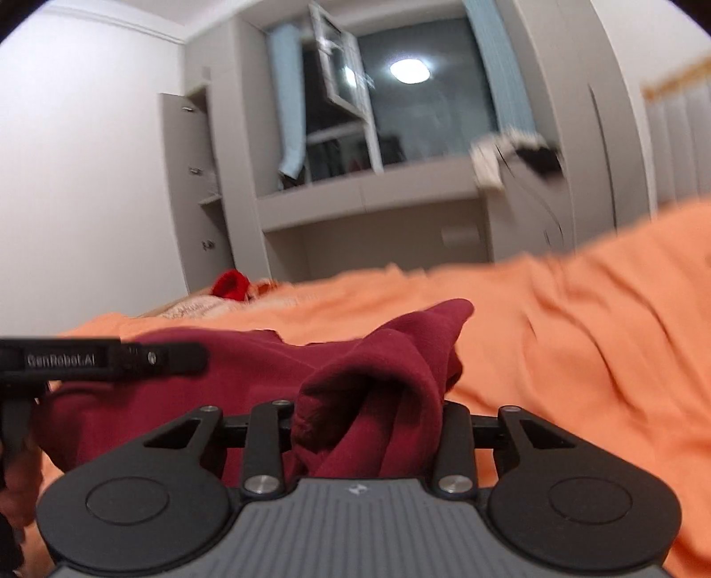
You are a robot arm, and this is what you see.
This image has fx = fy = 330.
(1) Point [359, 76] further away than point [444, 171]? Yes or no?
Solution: yes
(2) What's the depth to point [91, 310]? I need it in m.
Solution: ~1.44 m
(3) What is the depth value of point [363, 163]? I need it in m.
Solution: ~2.49 m
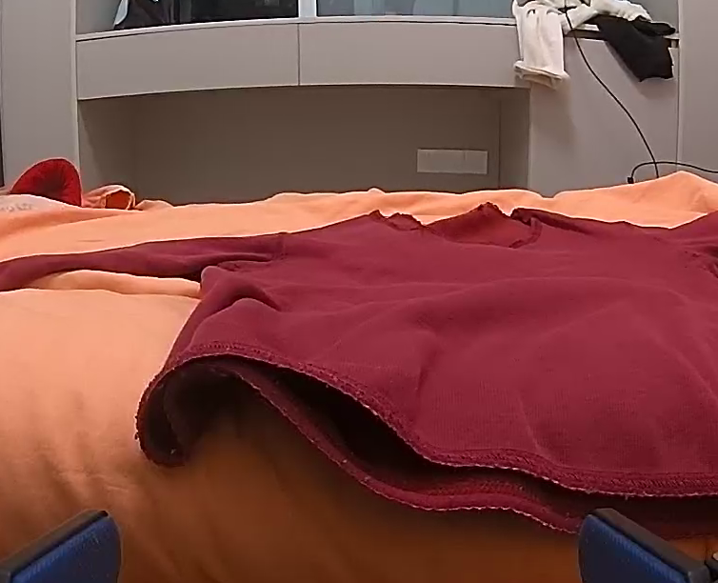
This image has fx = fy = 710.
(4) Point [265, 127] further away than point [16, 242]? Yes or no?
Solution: yes
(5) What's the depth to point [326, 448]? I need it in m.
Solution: ~0.23 m
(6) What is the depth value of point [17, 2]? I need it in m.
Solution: ~2.02 m
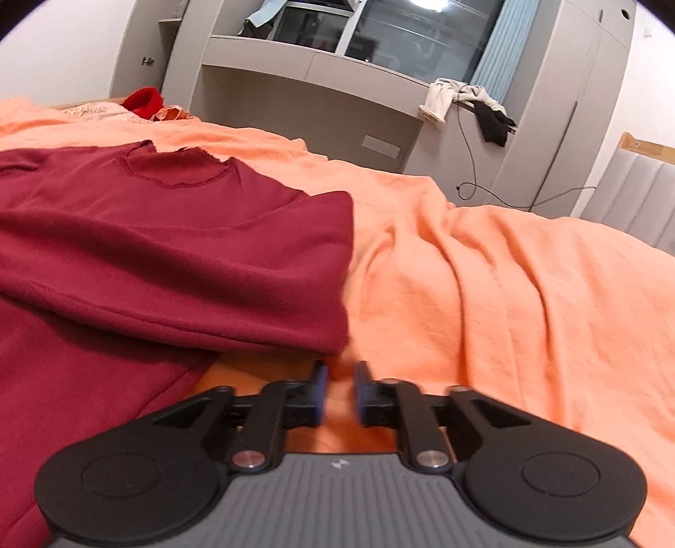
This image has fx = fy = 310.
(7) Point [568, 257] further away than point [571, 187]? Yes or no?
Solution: no
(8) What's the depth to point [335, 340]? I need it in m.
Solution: ~0.17 m
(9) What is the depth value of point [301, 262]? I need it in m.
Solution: ~0.19 m
